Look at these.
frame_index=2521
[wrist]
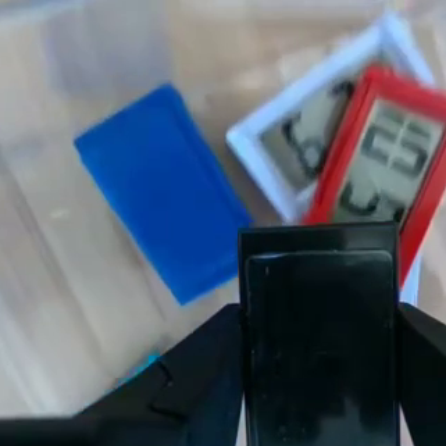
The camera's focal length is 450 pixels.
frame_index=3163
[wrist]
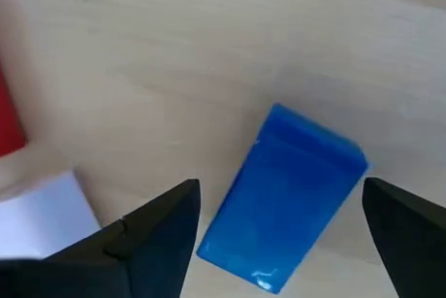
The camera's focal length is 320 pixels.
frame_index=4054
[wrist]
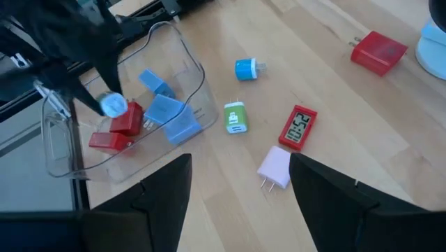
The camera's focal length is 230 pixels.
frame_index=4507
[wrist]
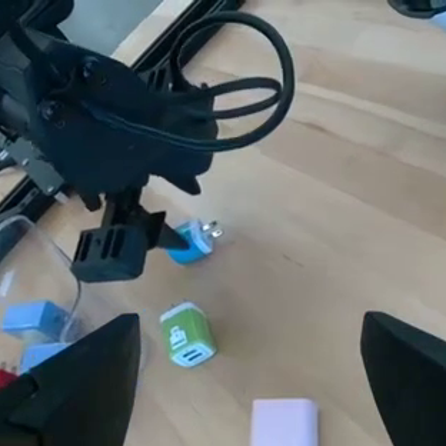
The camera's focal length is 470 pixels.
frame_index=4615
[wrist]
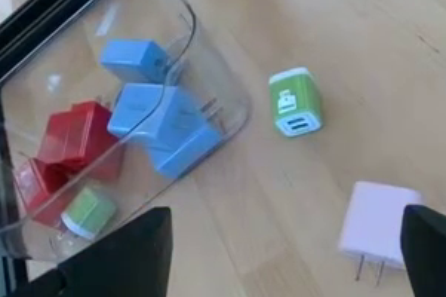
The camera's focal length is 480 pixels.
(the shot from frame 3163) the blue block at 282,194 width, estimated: 3.5 centimetres
